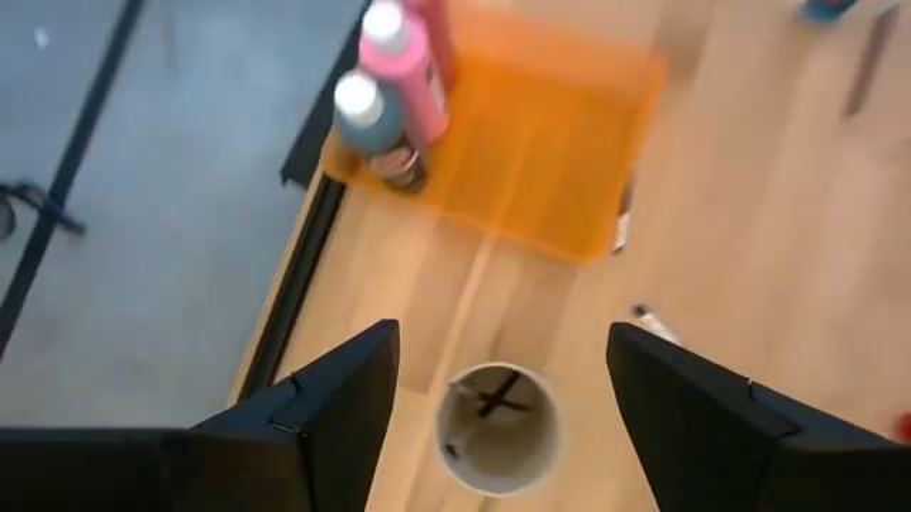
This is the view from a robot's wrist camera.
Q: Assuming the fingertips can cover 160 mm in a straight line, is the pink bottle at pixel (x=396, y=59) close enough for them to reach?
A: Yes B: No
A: B: No
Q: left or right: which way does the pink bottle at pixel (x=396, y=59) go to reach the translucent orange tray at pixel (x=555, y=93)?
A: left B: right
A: B: right
